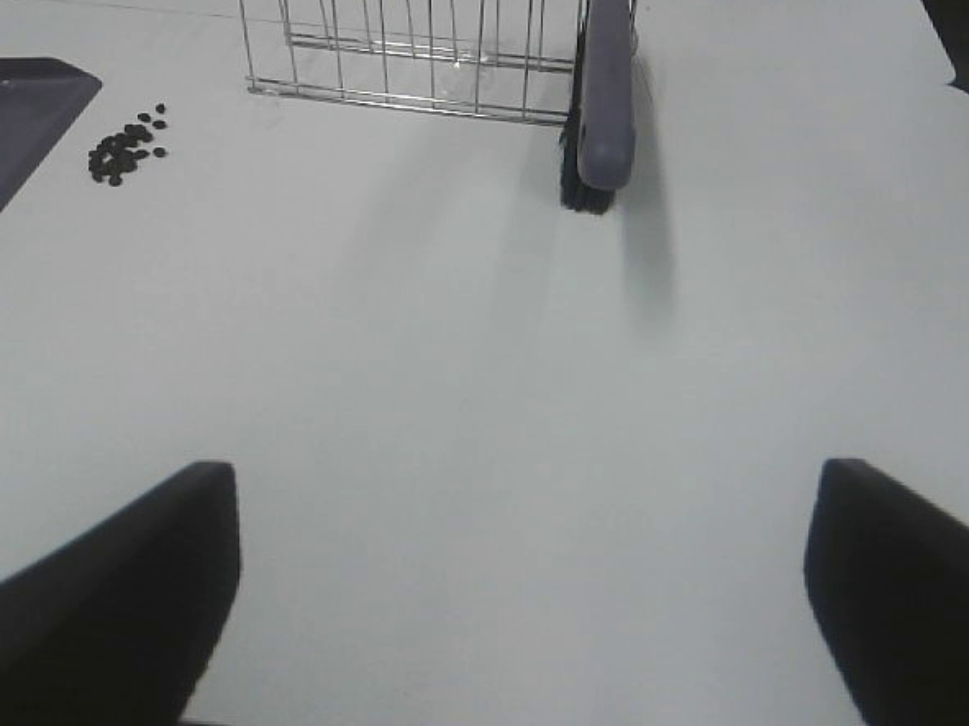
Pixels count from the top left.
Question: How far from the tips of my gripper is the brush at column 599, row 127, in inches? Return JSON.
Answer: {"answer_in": 12.1}

